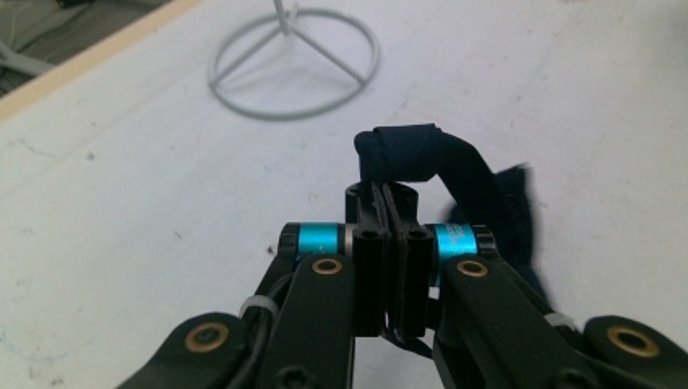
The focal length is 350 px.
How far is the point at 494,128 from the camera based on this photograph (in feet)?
0.76

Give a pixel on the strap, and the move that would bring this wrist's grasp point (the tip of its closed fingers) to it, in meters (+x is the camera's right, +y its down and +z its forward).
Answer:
(453,174), offset (0.024, -0.014, -0.006)

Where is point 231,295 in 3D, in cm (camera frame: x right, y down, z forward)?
(-5.9, 5.3, 18.4)

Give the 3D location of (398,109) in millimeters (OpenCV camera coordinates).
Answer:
(38, -60, 249)

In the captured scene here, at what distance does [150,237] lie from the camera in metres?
0.21

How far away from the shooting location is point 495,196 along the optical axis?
120mm

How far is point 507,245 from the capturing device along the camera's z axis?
139 millimetres

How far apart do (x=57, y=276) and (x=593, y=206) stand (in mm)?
305

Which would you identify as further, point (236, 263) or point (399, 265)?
point (236, 263)

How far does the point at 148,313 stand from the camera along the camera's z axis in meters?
0.18

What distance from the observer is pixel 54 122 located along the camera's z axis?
26.7 cm

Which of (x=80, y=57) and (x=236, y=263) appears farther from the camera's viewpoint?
(x=80, y=57)

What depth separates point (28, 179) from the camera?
0.24m

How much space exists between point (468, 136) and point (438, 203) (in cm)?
5.6

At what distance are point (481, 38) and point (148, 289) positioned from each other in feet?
0.97

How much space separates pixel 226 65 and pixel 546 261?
269 millimetres

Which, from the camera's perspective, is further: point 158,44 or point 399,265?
point 158,44

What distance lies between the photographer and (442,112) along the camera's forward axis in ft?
0.80
